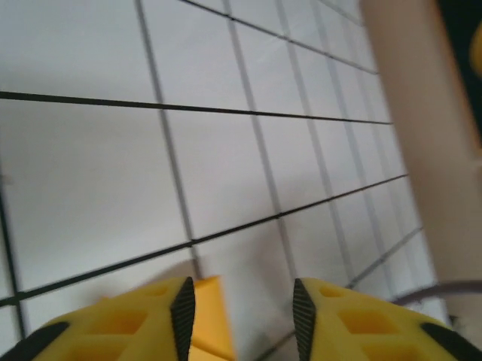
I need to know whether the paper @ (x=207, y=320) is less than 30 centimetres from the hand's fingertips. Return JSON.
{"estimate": true}
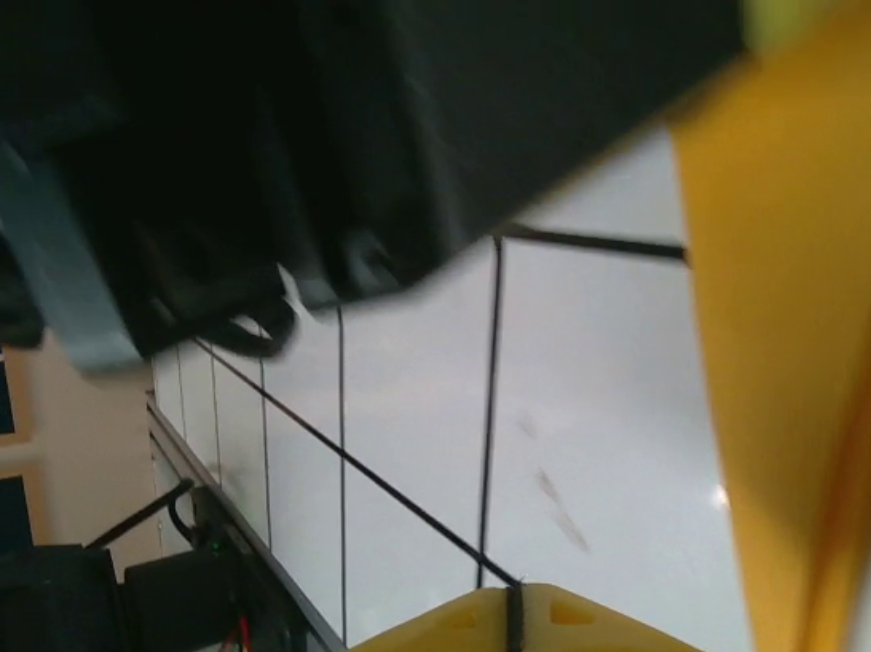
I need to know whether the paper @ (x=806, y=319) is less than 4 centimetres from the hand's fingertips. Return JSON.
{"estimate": false}
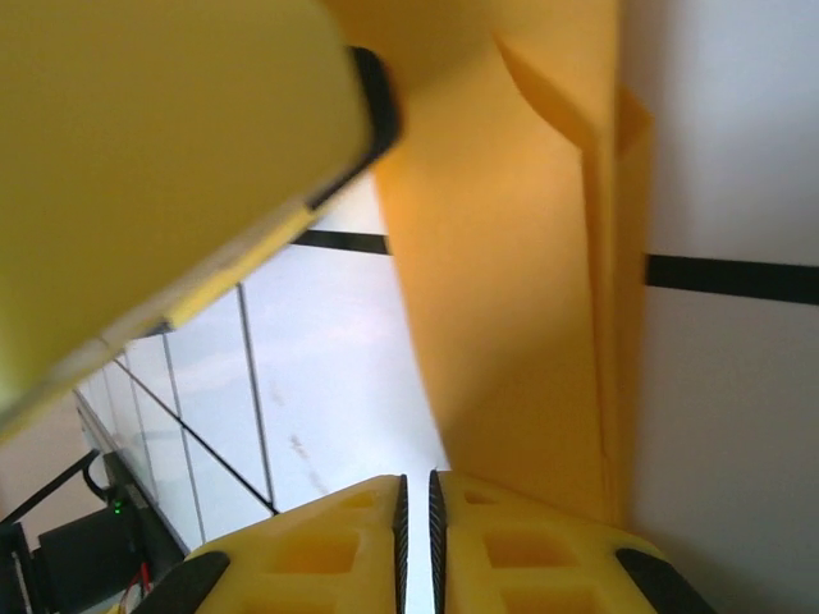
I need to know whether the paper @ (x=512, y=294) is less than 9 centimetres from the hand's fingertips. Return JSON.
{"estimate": true}
